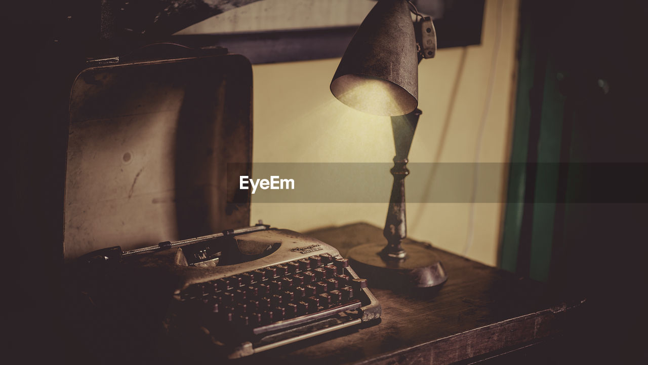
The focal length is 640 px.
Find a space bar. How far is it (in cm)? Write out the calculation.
Location: (308, 318)
Endpoints: (253, 332), (361, 303)
Size in the image = √((361 - 253)² + (332 - 303)²) = 112 px
Physical size ≈ 12.5 cm
Depth = focal length · physical size / size in the image = 640 · 12.5 / 112 = 71.4 cm
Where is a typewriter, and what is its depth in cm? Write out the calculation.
Location: (243, 287)
Endpoints: (82, 261), (377, 302)
Size in the image = √((377 - 82)² + (302 - 261)²) = 298 px
Physical size ≈ 34.8 cm
Depth = focal length · physical size / size in the image = 640 · 34.8 / 298 = 74.7 cm
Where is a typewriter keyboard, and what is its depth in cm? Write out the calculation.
Location: (277, 295)
Endpoints: (188, 307), (365, 282)
Size in the image = √((365 - 188)² + (307 - 282)²) = 179 px
Physical size ≈ 20.6 cm
Depth = focal length · physical size / size in the image = 640 · 20.6 / 179 = 73.7 cm
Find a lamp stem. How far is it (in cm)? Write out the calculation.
Location: (398, 187)
Endpoints: (391, 258), (407, 114)
Size in the image = √((407 - 391)² + (258 - 114)²) = 145 px
Physical size ≈ 21.4 cm
Depth = focal length · physical size / size in the image = 640 · 21.4 / 145 = 94.5 cm
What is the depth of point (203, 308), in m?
0.686
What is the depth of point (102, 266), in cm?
75.4
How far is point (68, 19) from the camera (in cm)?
75.1
